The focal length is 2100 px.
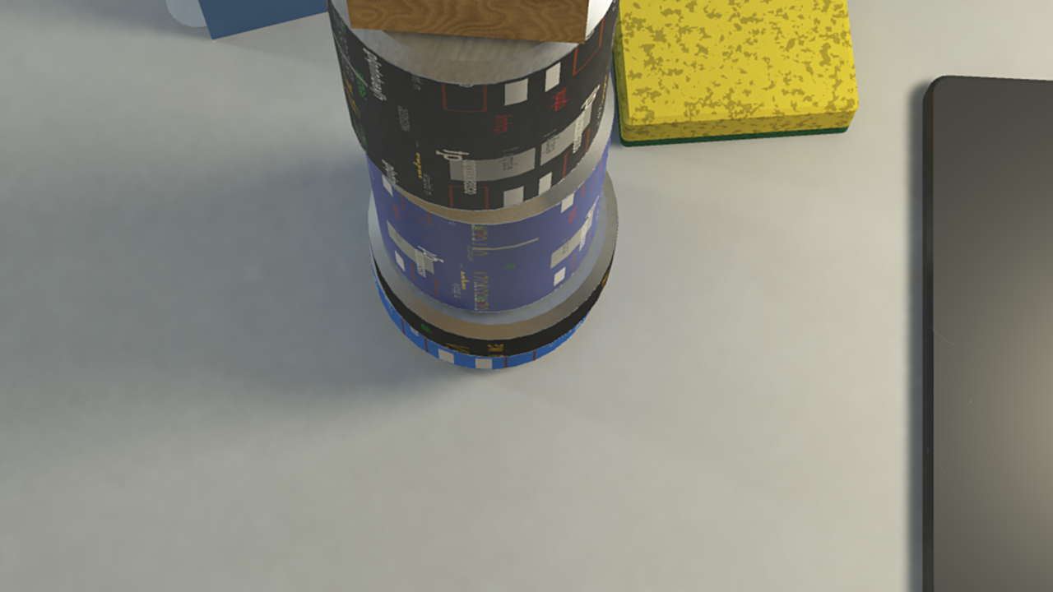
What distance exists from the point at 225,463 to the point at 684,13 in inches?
9.23

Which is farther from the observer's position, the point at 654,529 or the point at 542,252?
the point at 654,529

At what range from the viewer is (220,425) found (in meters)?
0.76

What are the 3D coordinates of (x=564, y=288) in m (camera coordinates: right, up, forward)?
(0.013, 0.003, 0.704)

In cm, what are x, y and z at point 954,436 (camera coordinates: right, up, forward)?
(15.3, -5.0, 75.2)

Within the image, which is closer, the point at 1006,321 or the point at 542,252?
the point at 542,252

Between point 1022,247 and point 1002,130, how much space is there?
4.6 cm

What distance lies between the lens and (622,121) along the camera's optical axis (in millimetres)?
773

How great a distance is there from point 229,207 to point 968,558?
29.7 cm

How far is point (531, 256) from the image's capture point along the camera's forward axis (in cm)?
64.0

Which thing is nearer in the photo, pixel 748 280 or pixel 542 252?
pixel 542 252

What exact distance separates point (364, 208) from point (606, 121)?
198 mm

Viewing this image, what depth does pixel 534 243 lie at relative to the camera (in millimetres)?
628

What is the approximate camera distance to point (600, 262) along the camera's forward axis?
70.8cm

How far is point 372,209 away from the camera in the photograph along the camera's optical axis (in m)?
0.71

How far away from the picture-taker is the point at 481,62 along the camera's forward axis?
49.0cm

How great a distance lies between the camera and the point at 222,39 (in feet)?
2.62

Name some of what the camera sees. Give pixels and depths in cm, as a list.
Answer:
- sponge (732,70): 77.0 cm
